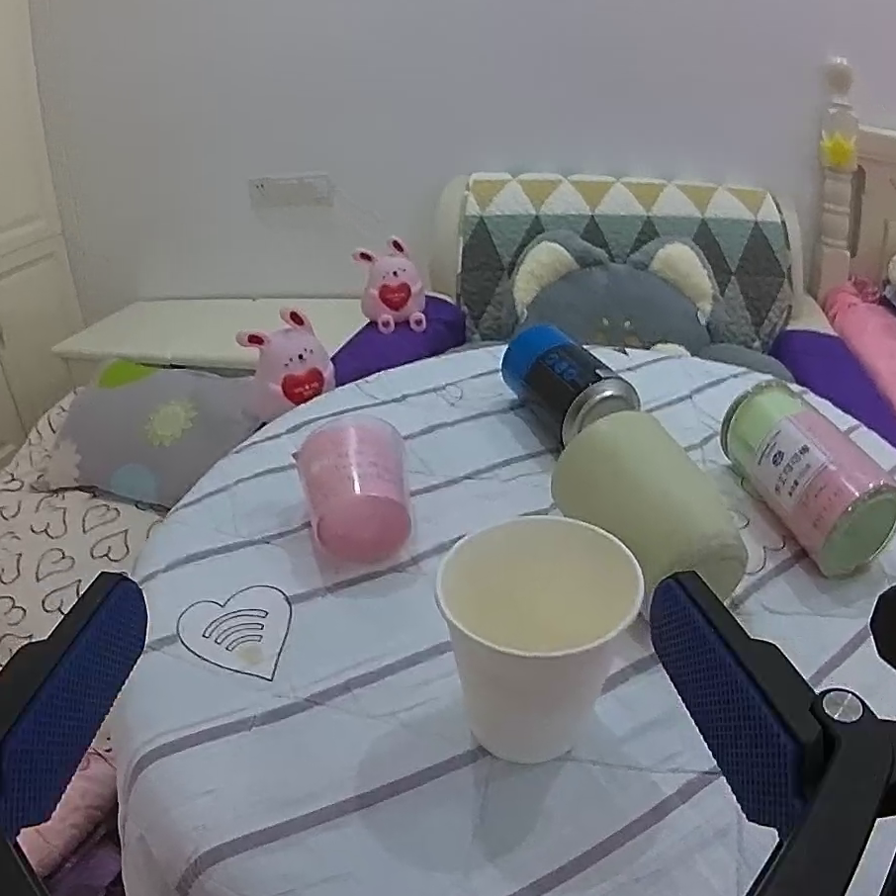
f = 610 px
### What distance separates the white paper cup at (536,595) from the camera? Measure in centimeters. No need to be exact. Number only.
24

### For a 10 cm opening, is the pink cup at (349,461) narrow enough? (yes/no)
yes

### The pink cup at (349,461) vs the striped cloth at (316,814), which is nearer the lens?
striped cloth

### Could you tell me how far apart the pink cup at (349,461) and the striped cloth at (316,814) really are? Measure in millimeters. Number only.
191

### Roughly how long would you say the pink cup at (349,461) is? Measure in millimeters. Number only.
85

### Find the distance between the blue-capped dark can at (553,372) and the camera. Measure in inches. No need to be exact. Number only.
17

